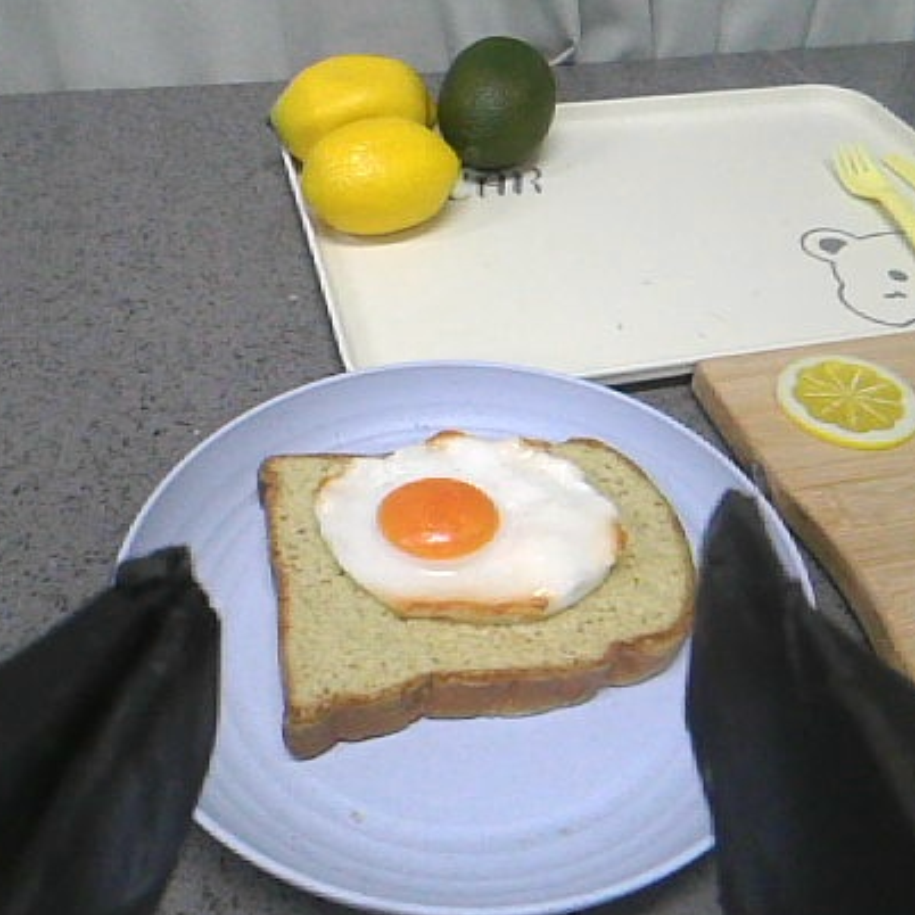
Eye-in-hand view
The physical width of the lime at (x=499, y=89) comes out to 0.06 meters.
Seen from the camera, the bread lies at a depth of 0.34 meters.
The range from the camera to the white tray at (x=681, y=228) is 0.60 meters.
